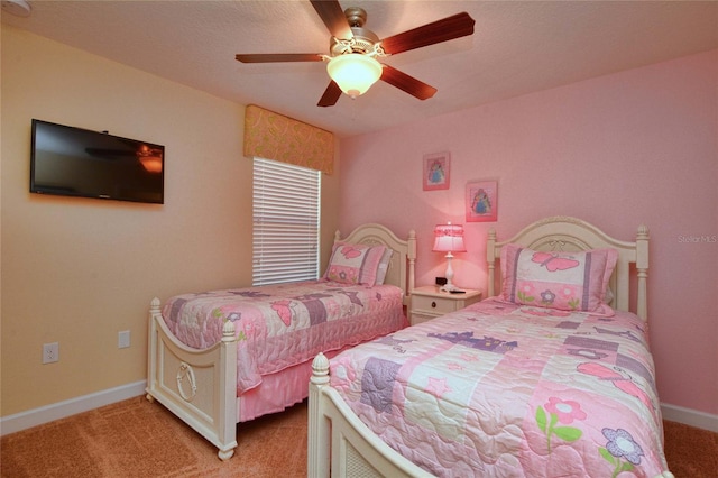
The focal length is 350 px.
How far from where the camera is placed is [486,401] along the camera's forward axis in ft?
3.33

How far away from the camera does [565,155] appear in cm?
269

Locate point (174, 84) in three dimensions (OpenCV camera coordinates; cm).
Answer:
(-146, -122, 276)

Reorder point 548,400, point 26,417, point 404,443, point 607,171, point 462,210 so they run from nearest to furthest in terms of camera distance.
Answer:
point 548,400
point 404,443
point 26,417
point 607,171
point 462,210

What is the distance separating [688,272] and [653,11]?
158cm

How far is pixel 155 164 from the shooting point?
2.61 metres

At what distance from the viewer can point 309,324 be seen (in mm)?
2303

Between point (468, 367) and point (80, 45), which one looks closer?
point (468, 367)

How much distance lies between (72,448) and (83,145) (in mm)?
1801

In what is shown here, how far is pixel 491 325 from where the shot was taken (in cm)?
178

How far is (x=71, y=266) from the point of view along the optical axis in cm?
228

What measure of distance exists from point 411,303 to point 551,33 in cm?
212

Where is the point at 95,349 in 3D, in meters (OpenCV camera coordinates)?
(-1.80, 0.76, 2.39)

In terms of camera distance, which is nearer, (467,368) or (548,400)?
(548,400)

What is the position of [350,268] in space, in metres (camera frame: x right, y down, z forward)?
(-0.08, 0.28, 3.24)

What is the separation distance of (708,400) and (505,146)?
7.14 feet

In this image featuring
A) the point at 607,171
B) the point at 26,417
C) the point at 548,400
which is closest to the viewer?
the point at 548,400

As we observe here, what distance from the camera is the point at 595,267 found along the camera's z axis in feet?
7.09

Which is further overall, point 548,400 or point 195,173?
point 195,173

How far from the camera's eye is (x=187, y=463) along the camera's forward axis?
1.80 metres

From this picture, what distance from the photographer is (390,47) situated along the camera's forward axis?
5.44 feet

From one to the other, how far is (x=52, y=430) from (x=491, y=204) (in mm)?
3446

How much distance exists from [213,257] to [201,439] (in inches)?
57.0
